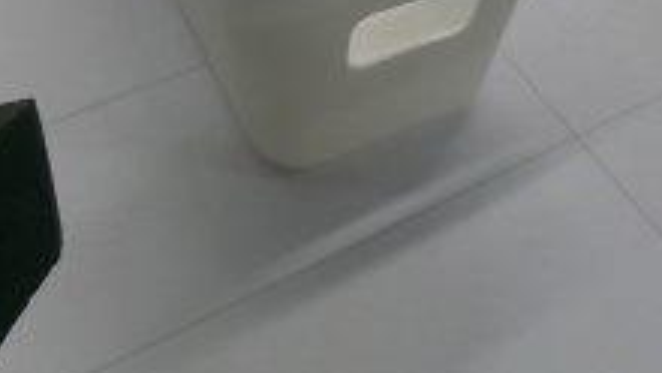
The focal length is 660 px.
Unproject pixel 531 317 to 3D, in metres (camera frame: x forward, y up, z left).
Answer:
(0.199, -0.040, -0.061)

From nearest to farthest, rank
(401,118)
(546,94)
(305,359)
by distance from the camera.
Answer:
(305,359)
(401,118)
(546,94)

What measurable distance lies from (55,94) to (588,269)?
0.20 m

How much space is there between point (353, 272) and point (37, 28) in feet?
0.53

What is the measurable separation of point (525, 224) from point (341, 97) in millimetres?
76

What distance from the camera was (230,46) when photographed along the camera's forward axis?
0.18 m

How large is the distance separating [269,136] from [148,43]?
0.08m

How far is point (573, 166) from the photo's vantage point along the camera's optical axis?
0.743 feet

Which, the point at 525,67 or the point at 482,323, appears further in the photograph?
the point at 525,67

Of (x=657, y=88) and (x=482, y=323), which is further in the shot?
(x=657, y=88)

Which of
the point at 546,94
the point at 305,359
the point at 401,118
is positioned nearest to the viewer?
the point at 305,359

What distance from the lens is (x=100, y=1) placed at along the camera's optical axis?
265 millimetres

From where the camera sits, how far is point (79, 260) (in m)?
0.21

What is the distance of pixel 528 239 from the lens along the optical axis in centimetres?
21.3

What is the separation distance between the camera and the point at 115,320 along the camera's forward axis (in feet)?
0.65

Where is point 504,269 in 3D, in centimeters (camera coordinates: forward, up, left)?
(20.7, -2.6, -5.5)

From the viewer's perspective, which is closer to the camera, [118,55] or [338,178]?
[338,178]

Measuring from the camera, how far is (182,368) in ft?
0.62

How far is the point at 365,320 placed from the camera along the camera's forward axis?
0.650ft

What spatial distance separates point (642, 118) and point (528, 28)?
0.06 meters

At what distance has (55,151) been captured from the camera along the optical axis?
0.23 m

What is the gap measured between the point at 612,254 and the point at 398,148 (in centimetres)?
7.8

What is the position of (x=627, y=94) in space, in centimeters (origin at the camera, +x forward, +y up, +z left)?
(24.3, 3.5, -11.1)
